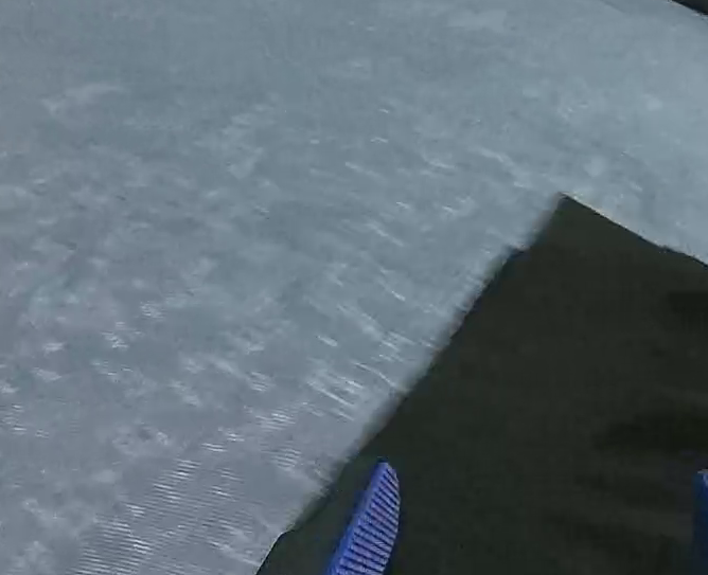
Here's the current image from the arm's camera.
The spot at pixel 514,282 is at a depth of 23.8 cm.
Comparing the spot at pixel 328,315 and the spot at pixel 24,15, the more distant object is the spot at pixel 24,15.
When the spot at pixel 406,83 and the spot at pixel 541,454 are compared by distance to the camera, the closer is the spot at pixel 541,454.
